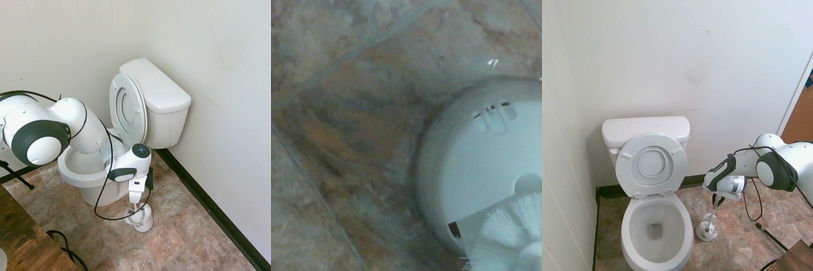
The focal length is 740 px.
Taking depth into account, the small round holder located at [520, 148] and the spot at [375, 60] are 7 inches apart.
Taking depth into account, the spot at [282, 1] and the spot at [317, 131] are 3 inches apart.
Taking depth into account, the spot at [376, 5] and the spot at [530, 32] are 4 inches apart.
Taking depth into account, the spot at [457, 107] and the spot at [467, 186] are 5 inches apart.
From the viewpoint of this photo, the small round holder located at [520, 148] is 13 inches away.
